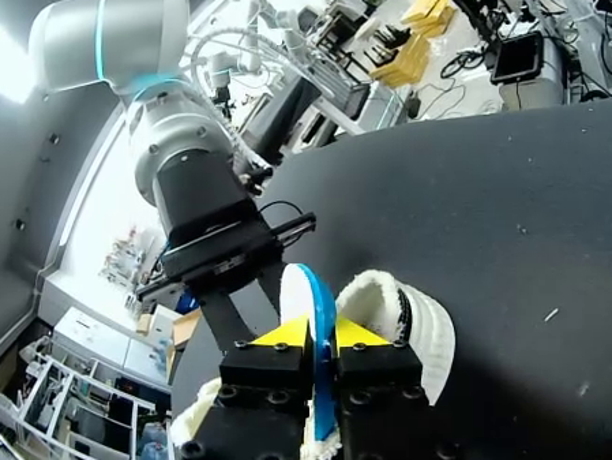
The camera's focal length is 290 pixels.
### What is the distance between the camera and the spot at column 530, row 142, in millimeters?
Roughly 146 millimeters.

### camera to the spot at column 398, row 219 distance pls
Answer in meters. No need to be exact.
Roughly 0.23 meters.

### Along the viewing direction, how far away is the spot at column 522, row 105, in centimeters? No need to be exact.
Roughly 69 centimeters.

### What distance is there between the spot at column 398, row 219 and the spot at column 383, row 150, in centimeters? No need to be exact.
Roughly 11 centimeters.

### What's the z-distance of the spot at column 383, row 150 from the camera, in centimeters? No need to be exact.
Roughly 31 centimeters.

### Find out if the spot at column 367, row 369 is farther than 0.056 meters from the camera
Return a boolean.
True

